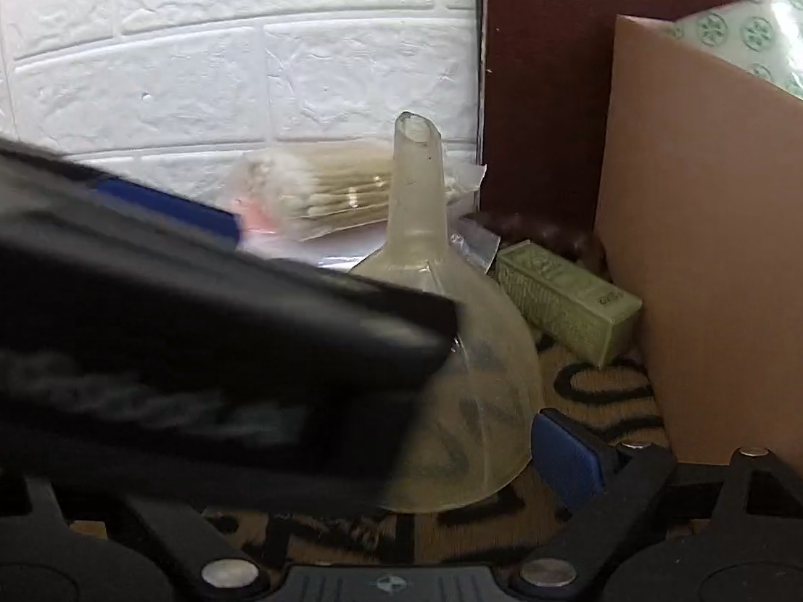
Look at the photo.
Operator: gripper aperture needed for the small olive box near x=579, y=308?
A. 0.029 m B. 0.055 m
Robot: A
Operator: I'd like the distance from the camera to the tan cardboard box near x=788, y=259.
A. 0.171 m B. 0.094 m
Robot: B
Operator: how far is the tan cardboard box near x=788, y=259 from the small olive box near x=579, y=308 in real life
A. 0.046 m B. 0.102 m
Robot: B
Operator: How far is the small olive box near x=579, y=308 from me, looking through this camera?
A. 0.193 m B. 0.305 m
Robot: A
